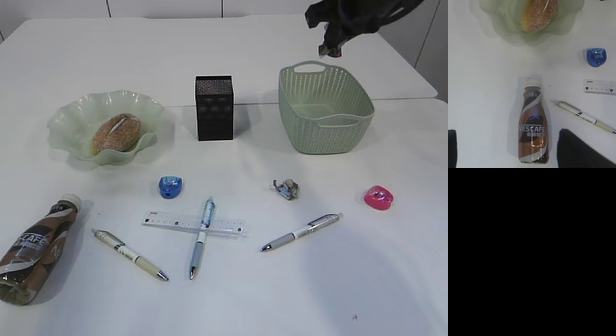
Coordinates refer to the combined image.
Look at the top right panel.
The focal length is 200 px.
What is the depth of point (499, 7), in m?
0.463
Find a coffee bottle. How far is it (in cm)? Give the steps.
Location: (534, 121)
Edges: (533, 79), (533, 163)
Span in the image = 163 - 79 = 84 px
Real span ≈ 16.3 cm
Distance = focal length * real span / span in the image = 200 * 16.3 / 84 = 38.8 cm
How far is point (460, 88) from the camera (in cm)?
44.5
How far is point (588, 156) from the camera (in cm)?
8.8
